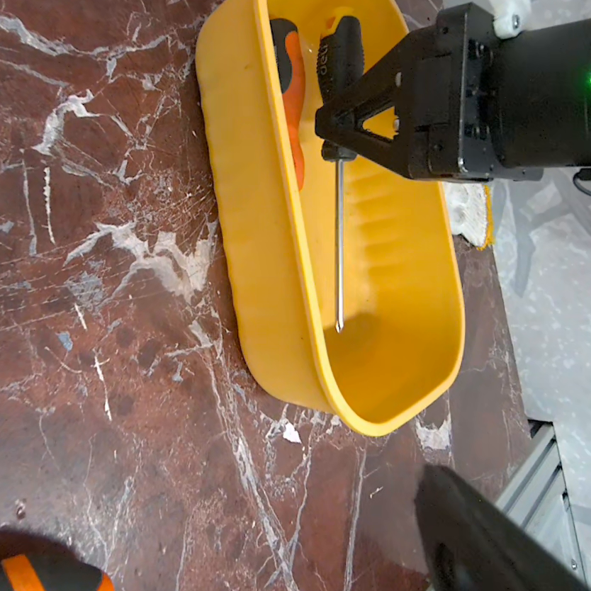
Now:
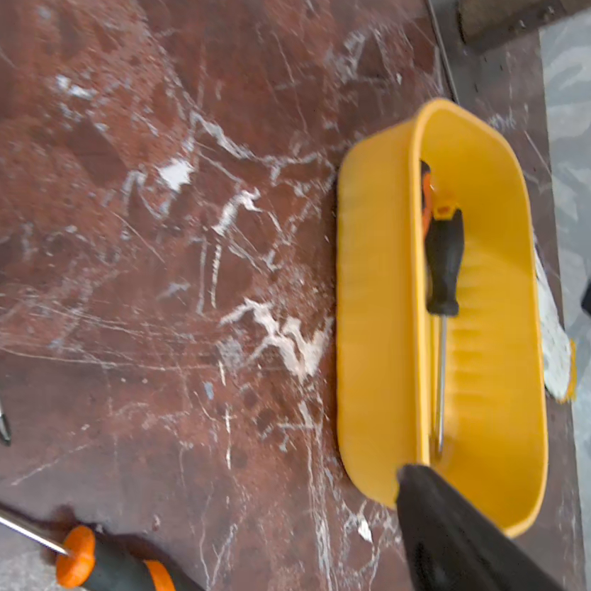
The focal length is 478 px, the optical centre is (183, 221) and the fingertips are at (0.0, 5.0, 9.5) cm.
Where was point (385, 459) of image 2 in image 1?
[291, 360]
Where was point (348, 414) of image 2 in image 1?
[246, 322]
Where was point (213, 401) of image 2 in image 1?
[74, 351]
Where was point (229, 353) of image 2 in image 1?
[87, 292]
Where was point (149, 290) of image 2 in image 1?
out of view
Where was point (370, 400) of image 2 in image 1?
[264, 302]
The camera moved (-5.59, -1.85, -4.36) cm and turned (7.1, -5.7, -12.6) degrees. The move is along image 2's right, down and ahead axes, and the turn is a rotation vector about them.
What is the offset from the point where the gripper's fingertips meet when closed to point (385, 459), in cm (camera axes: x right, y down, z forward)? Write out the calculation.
Same point in image 1: (291, 360)
Lens distortion: small
Without the rotation = (291, 360) rotated by (-7.1, 5.7, 12.6) degrees = (306, 459)
Parallax in x = 306 - 385 = -79 px
Pixels from centre = 306 - 183 = 123 px
Depth = (focal length · move right - pixels from centre · move ahead) / parallax = (478 · (-5.59) - 123 · (-4.36)) / (-79) = (-2672.02 - (-536.28)) / (-79) = -2135.74 / (-79) = 27.0 cm
Right of the camera ≈ 11.5 cm
Down from the camera ≈ 12.6 cm
From the fingertips = (right, down, depth) - fingertips = (11.5, 12.6, 27.0) - (0.0, 5.0, 9.5) = (11.5, 7.6, 17.5) cm
Between the fingers? no
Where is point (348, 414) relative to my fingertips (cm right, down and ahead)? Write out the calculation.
Same point in image 1: (246, 322)
Lens distortion: small
Without the rotation = (246, 322) rotated by (-7.1, 5.7, 12.6) degrees = (266, 405)
Parallax in x = 266 - 348 = -82 px
Pixels from centre = 266 - 183 = 83 px
Depth = (focal length · move right - pixels from centre · move ahead) / parallax = (478 · (-5.59) - 83 · (-4.36)) / (-82) = (-2672.02 - (-361.88)) / (-82) = -2310.14 / (-82) = 28.2 cm
Right of the camera ≈ 9.8 cm
Down from the camera ≈ 10.6 cm
From the fingertips = (right, down, depth) - fingertips = (9.8, 10.6, 28.2) - (0.0, 5.0, 9.5) = (9.8, 5.6, 18.7) cm
Between the fingers? no
